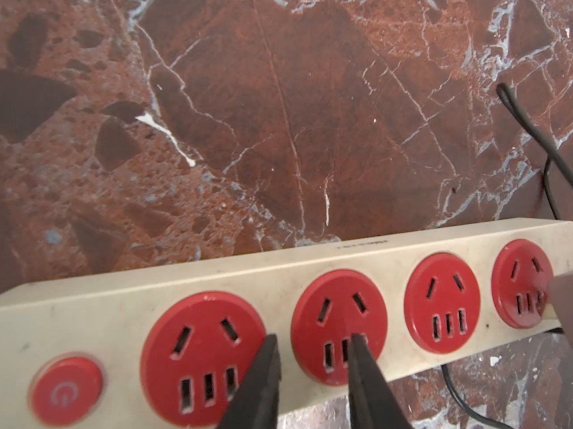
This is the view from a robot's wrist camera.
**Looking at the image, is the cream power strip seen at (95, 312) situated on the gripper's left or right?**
Left

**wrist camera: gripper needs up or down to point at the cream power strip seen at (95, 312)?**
Up

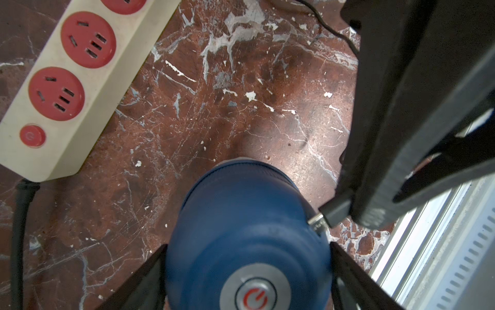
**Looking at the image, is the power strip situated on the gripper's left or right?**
Left

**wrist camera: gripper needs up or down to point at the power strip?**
Up

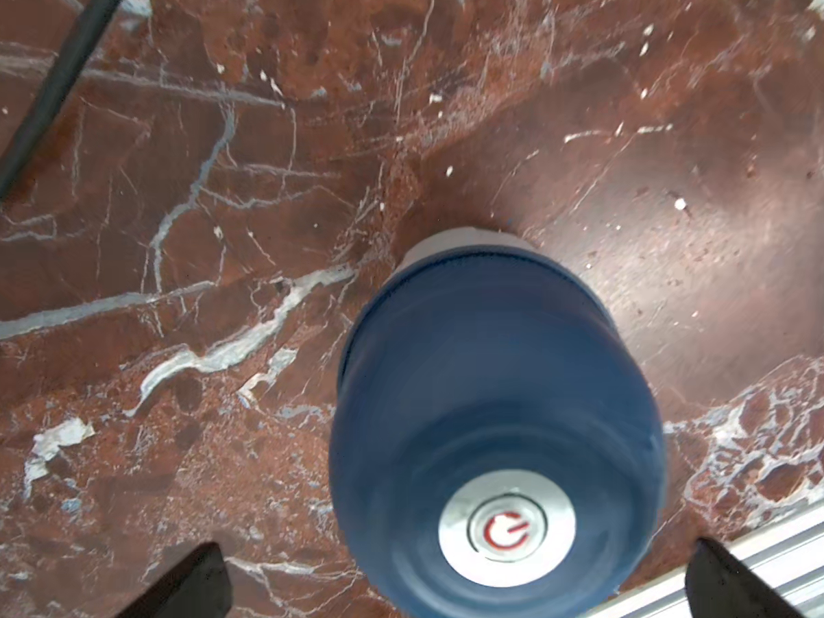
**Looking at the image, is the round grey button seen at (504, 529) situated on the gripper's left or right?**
Right

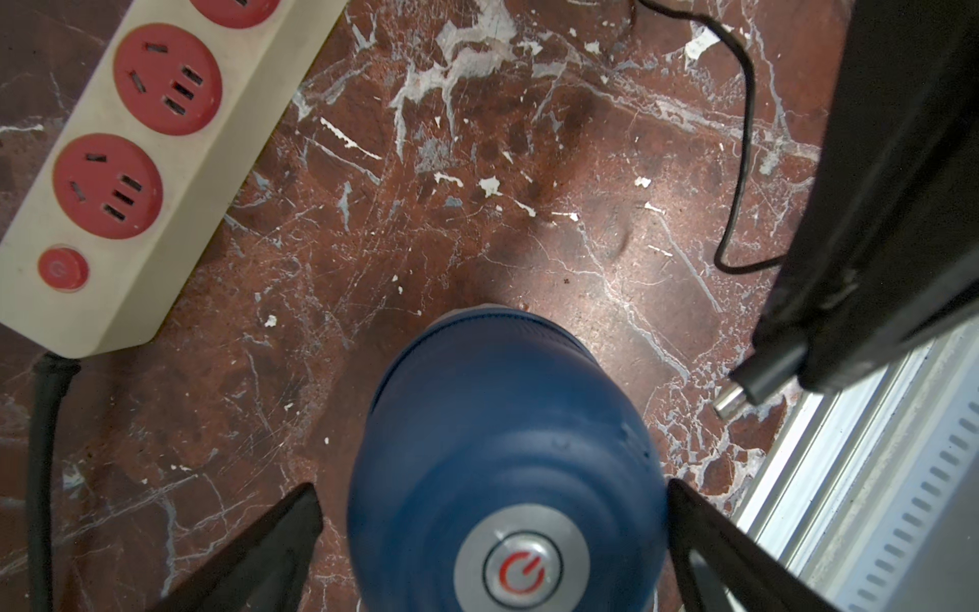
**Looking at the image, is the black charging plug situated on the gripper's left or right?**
Right

